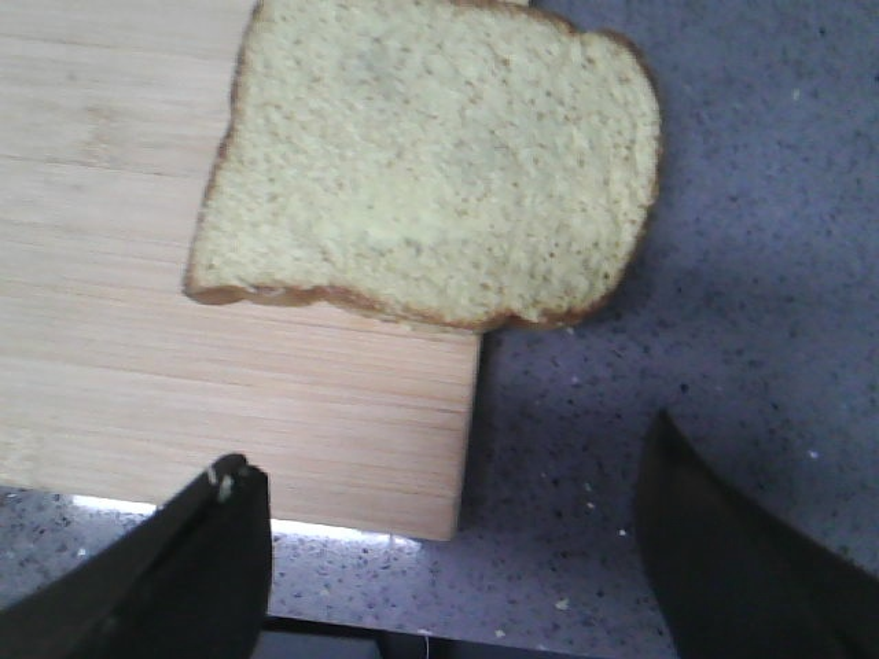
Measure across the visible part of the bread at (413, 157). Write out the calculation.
True size ≈ 14.0 cm
Endpoints: (224, 138), (655, 183)
Apparent size = √((655 − 224)² + (183 − 138)²) = 433 px
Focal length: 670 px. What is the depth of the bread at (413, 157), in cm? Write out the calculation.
Depth = focal length × true size ÷ apparent size = 670 × 14.0 ÷ 433 = 21.7 cm
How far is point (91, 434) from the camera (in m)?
0.225
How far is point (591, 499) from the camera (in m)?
0.232
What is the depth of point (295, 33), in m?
0.230
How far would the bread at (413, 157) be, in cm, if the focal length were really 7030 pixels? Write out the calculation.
Depth = focal length × true size ÷ apparent size = 7030 × 14.0 ÷ 433 = 227.3 cm
